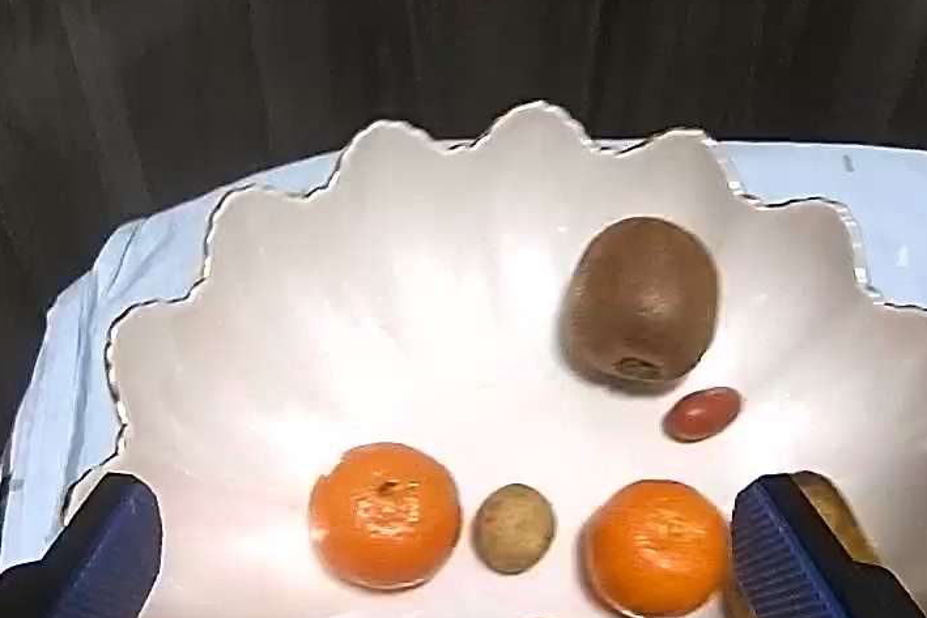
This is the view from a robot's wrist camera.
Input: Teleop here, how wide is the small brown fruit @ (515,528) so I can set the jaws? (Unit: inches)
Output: About 1.1 in.
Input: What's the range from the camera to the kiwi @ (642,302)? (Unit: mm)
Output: About 272 mm.
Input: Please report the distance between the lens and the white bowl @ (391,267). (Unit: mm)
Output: About 303 mm.
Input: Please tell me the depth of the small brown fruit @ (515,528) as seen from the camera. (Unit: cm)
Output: About 23.8 cm.
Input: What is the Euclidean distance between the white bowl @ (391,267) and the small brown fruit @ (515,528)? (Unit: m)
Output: About 0.111 m.
